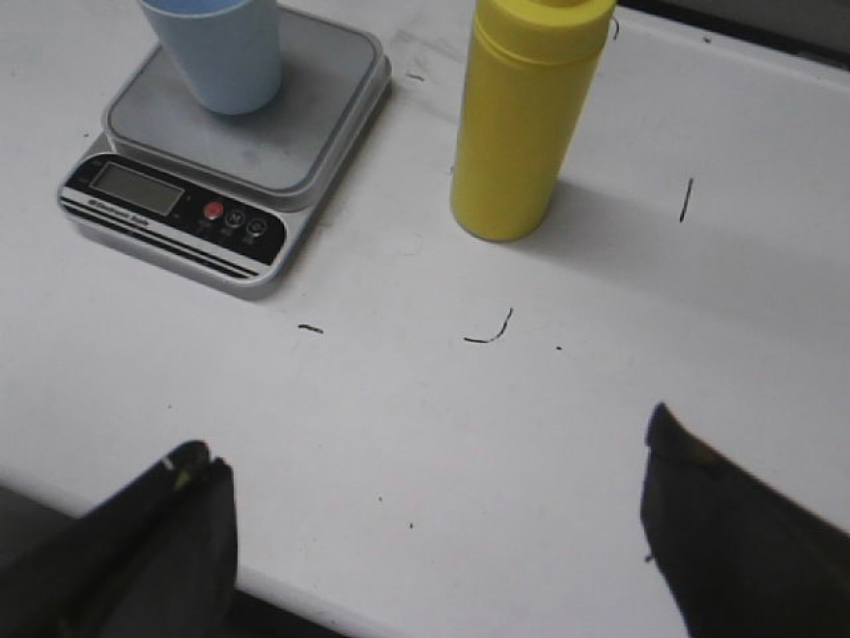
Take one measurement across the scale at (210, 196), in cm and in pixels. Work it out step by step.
Actual size ≈ 14.7 cm
Edge pixels: (132, 78), (327, 193)
Size in the image = √((327 - 132)² + (193 - 78)²) = 226 px
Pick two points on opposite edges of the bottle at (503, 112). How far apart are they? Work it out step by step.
Actual size ≈ 5.8 cm
Edge pixels: (462, 107), (575, 123)
Size in the image = √((575 - 462)² + (123 - 107)²) = 114 px
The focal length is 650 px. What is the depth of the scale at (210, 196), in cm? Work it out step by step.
Distance = focal length × actual size / size in the image = 650 × 14.7 / 226 = 42.3 cm
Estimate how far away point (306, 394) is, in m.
0.37
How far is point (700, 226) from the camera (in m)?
0.43
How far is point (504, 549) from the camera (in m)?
0.33
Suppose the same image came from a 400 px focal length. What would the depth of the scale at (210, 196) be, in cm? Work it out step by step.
Distance = focal length × actual size / size in the image = 400 × 14.7 / 226 = 26.0 cm
